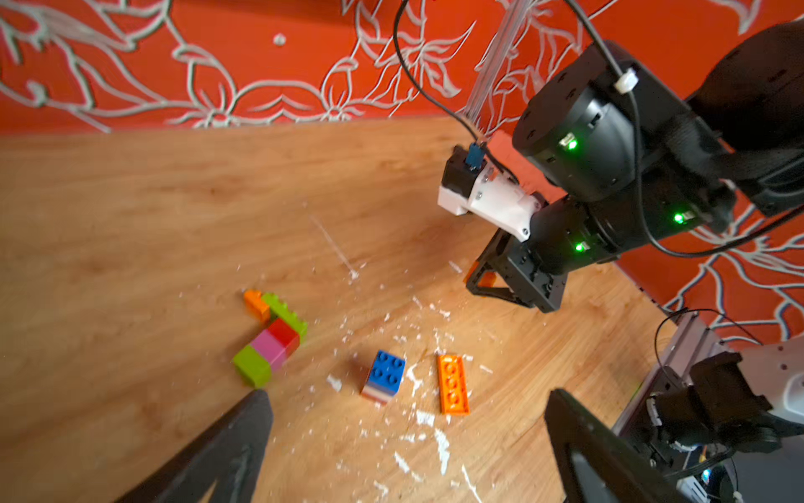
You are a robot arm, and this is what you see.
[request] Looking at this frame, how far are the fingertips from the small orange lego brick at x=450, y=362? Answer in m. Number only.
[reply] 0.292
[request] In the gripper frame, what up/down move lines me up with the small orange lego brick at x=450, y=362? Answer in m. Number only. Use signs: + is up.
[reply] -0.206
